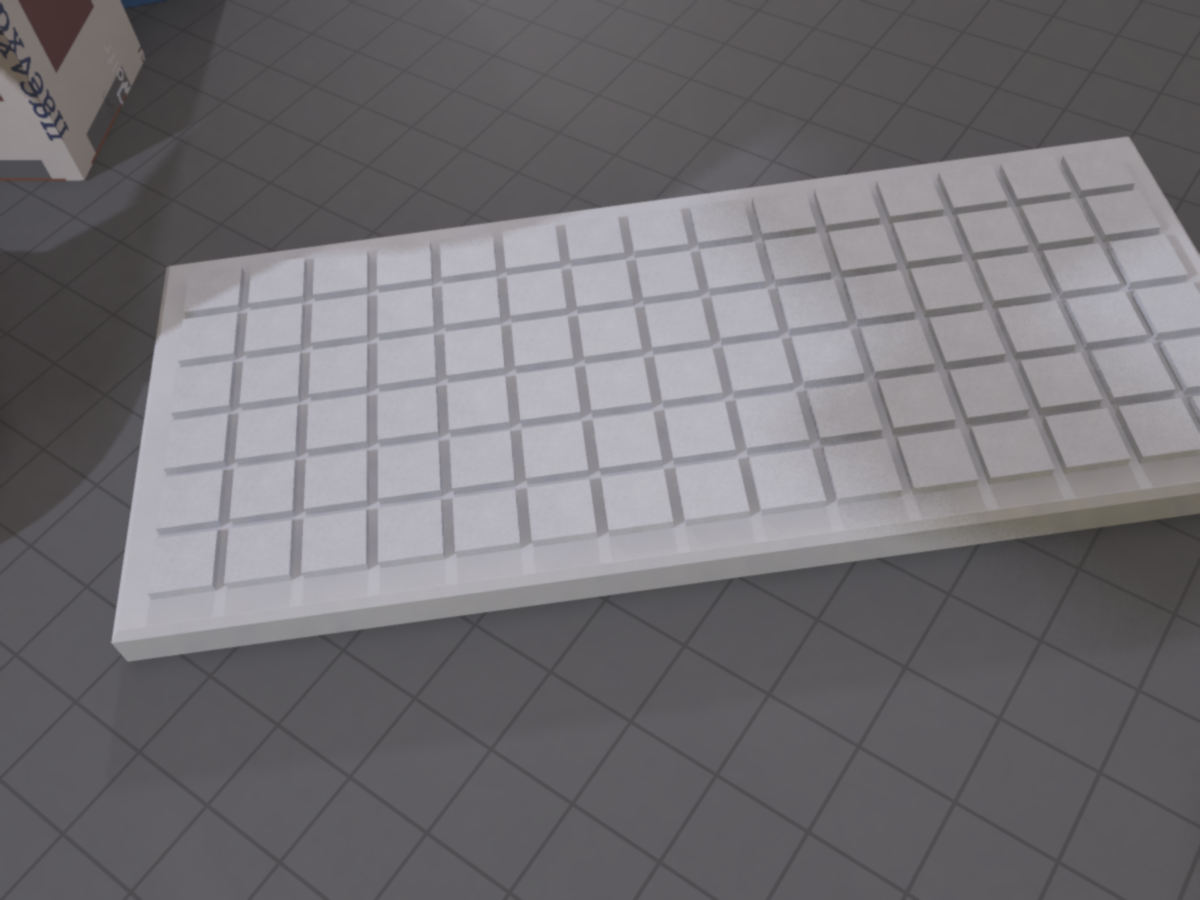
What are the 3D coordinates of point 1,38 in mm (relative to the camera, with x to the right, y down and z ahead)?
(-185, -127, 366)

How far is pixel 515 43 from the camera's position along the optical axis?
17.35 inches

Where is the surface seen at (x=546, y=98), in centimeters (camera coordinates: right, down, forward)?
(-1.9, -12.5, 42.0)

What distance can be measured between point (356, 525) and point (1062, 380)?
18.5 centimetres

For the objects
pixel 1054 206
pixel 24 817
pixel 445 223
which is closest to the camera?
pixel 24 817

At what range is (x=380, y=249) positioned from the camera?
1.167ft

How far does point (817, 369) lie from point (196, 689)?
179 mm

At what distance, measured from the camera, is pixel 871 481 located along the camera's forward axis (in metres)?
0.294

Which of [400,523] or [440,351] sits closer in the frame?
[400,523]

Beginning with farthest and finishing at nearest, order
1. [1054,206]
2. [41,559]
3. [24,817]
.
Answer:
[1054,206], [41,559], [24,817]

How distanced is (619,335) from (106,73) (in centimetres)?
23.0

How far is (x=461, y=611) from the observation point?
0.295 m

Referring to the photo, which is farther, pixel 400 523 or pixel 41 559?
pixel 41 559

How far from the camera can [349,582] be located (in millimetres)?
291

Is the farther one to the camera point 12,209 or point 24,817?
point 12,209

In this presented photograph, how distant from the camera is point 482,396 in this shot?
31.9cm

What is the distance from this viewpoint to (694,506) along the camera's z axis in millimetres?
293

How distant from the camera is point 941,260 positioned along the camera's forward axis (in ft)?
1.110

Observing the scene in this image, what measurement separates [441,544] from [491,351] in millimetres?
63

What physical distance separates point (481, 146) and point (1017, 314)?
189mm

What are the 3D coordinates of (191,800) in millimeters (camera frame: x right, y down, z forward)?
(-95, 82, 275)

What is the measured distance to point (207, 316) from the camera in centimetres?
34.5

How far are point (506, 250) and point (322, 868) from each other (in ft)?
0.588
